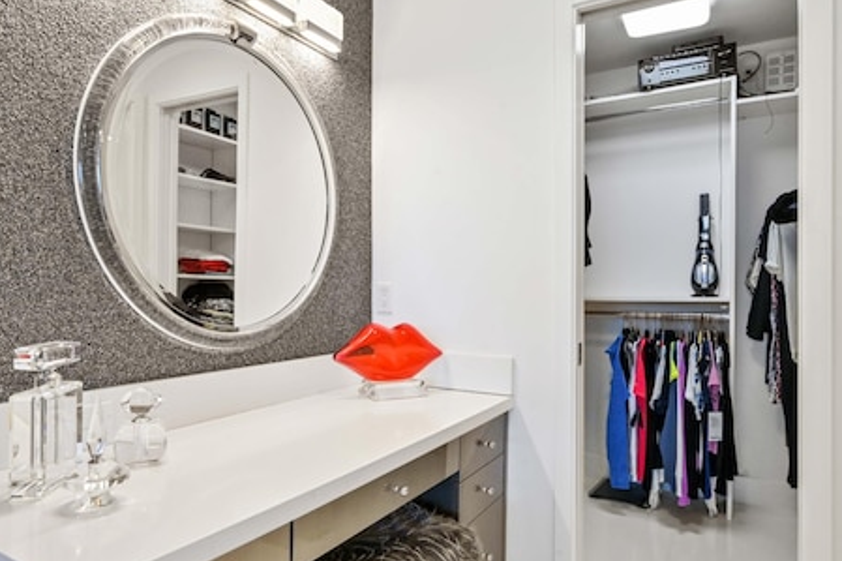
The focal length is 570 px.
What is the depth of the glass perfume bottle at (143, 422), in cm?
118.1
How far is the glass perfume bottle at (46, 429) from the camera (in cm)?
101.6
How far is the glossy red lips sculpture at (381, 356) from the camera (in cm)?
192.3
